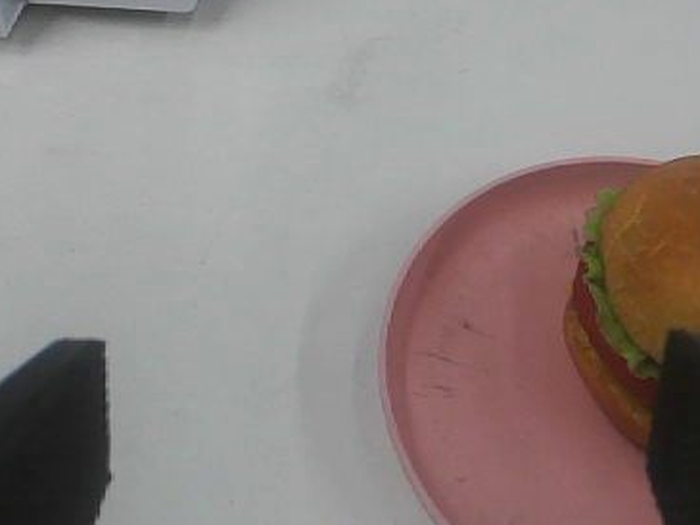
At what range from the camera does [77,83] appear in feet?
1.667

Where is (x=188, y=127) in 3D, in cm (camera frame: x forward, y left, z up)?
(48.8, 8.2, 6.9)

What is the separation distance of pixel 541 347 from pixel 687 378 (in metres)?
0.295

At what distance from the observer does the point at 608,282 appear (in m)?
0.346

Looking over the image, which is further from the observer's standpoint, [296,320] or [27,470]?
[296,320]

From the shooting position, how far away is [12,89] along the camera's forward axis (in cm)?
50.6

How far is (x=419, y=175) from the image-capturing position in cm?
46.7

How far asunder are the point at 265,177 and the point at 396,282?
0.105 metres

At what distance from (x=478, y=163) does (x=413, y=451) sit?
0.529 feet

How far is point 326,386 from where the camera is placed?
0.400 metres

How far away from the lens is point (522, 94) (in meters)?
0.499

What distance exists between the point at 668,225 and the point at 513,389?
9.8cm

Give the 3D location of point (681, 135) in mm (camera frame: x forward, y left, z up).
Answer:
(481, -169, 65)

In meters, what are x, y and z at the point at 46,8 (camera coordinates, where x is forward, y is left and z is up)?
(0.546, 0.174, 0.146)

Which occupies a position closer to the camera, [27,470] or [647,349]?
[27,470]

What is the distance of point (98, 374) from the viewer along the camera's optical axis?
4.65 inches

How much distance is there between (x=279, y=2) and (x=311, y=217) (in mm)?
163

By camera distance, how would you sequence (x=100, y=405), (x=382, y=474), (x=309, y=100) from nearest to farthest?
(x=100, y=405) < (x=382, y=474) < (x=309, y=100)

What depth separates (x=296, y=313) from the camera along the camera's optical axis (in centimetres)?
42.1

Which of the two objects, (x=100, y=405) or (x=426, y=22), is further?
(x=426, y=22)

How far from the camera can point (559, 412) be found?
0.385 m

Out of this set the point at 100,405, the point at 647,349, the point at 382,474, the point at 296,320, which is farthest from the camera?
the point at 296,320

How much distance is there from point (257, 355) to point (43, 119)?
183mm
